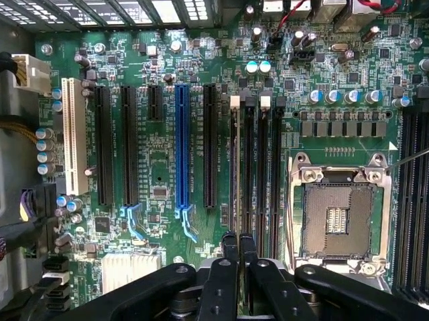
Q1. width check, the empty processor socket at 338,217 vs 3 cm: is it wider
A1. Yes

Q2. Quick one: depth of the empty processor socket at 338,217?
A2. About 197 mm

